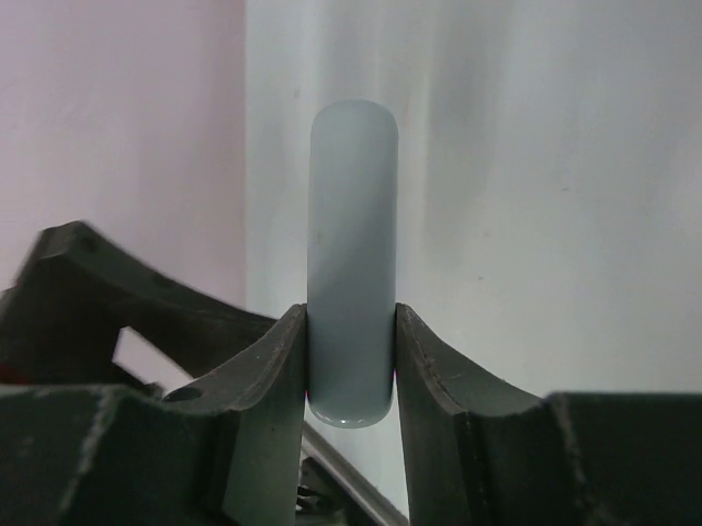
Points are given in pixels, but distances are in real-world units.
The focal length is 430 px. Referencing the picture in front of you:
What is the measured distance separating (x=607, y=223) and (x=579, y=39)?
0.283 feet

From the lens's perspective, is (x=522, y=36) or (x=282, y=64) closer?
(x=522, y=36)

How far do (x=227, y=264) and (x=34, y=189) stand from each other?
0.218 m

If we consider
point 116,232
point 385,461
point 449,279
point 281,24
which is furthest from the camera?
point 116,232

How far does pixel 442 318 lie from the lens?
0.933ft

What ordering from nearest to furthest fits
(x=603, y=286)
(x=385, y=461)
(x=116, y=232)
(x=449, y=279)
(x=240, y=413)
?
(x=240, y=413) → (x=603, y=286) → (x=449, y=279) → (x=385, y=461) → (x=116, y=232)

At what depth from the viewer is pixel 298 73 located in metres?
0.378

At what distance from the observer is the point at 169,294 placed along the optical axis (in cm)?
18.2

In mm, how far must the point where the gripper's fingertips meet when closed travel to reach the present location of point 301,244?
269

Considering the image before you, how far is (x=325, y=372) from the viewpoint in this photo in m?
0.130

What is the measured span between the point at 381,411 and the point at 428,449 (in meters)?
0.053

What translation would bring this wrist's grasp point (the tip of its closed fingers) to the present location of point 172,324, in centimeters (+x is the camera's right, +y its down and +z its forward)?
(-7.7, 1.2, 3.5)

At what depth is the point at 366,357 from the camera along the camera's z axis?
129mm

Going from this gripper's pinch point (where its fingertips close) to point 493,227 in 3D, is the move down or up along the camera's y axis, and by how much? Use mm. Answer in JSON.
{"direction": "up", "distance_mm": 35}

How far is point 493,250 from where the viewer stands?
247 mm

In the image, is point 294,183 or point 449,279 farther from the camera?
point 294,183

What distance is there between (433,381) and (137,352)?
0.525 meters

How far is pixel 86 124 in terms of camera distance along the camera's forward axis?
0.419 m

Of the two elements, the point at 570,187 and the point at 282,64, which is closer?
the point at 570,187

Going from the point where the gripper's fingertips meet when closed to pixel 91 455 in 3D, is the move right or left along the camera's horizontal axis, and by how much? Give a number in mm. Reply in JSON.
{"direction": "left", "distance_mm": 19}

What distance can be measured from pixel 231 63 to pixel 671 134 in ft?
1.467

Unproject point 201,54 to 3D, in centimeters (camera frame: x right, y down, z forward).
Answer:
(-16.6, -22.3, 46.4)

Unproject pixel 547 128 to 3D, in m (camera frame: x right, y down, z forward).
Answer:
(0.098, -0.065, 0.213)

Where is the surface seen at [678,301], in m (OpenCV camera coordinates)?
(0.139, 0.019, 0.178)

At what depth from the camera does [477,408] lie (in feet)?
0.209

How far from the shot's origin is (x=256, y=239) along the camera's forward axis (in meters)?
0.487

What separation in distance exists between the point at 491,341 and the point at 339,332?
15.7cm
